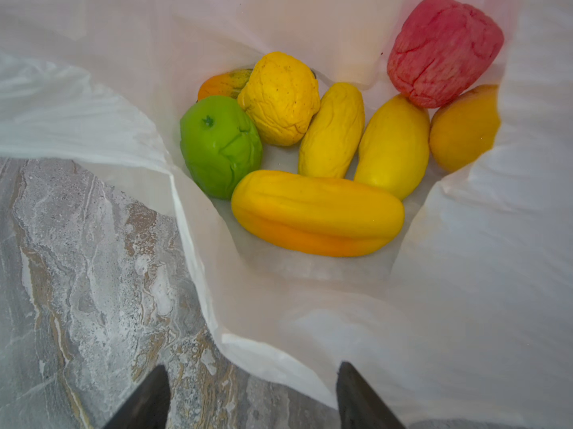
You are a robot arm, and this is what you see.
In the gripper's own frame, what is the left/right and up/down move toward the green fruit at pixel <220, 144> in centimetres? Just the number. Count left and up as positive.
[+2.3, +4.8]
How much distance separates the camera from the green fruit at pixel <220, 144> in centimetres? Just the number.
20.6
